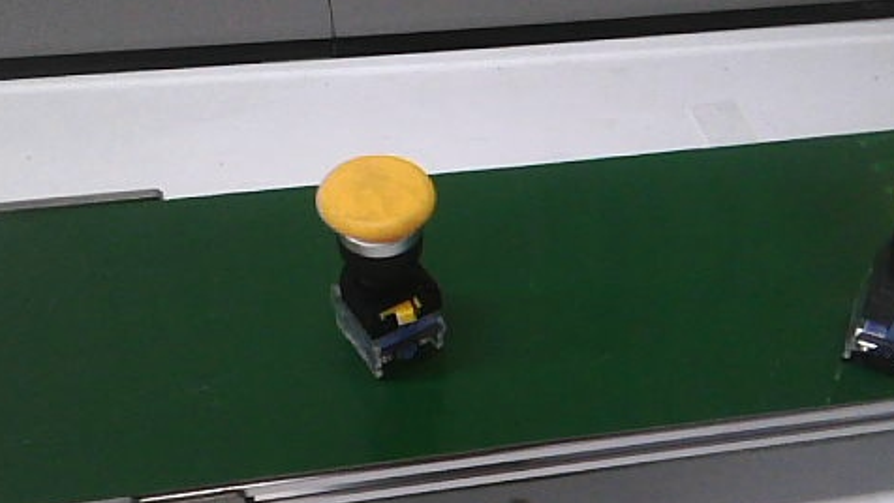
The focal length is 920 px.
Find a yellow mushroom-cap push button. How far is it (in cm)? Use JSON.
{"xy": [376, 201], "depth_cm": 29.5}
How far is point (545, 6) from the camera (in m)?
0.587
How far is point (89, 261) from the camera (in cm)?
37.4
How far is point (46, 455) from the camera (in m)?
0.316
